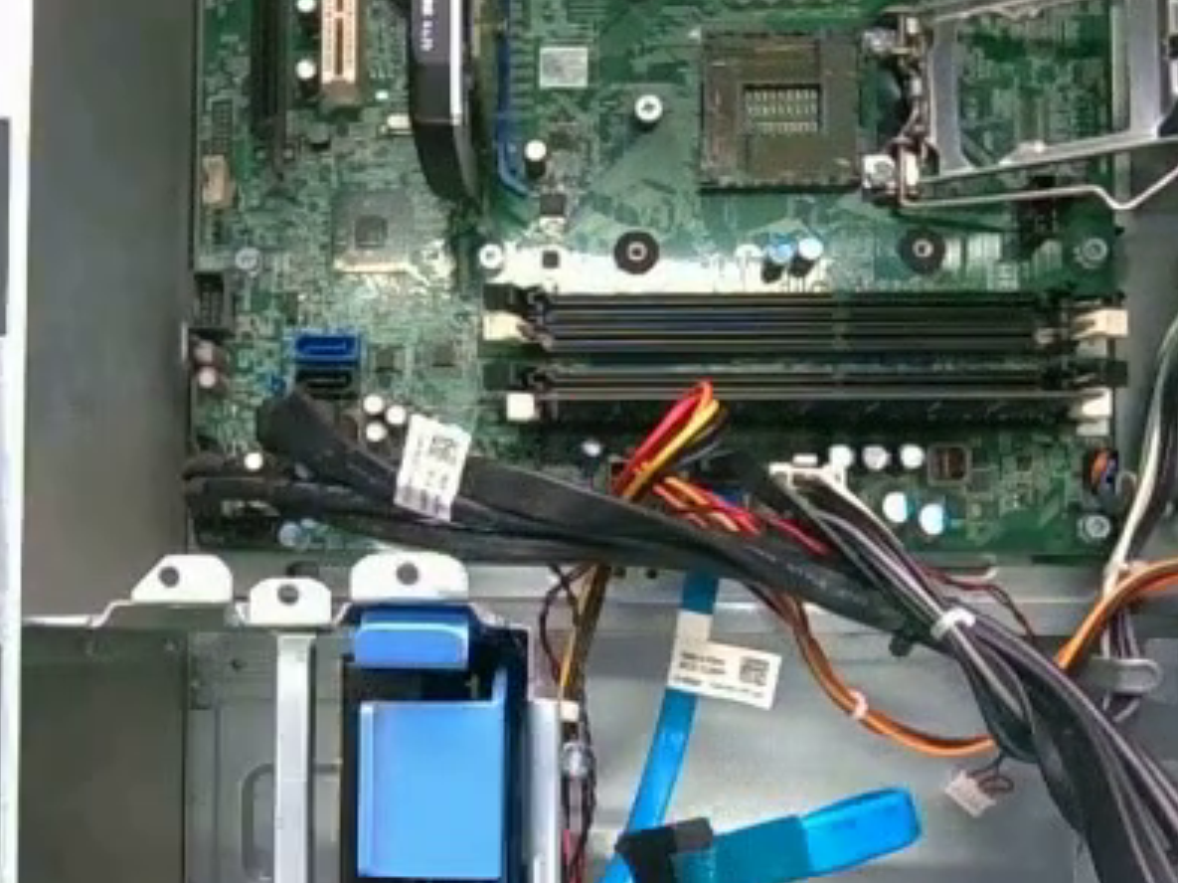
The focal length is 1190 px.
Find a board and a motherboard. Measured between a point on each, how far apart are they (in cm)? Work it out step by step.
Board: pixel (609, 1), depth ≈ 31.9 cm
Motherboard: pixel (565, 150), depth ≈ 31.8 cm
Gap in the image plane ≈ 4.3 cm
Depth gap = 31.9 - 31.8 = 0.1 cm
Total distance = sqrt(gap in the image plane^2 + depth gap^2) = sqrt(4.3^2 + 0.1^2) = 4.3 cm
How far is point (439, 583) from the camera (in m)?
0.174
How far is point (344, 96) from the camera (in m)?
0.317
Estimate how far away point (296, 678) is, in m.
0.180
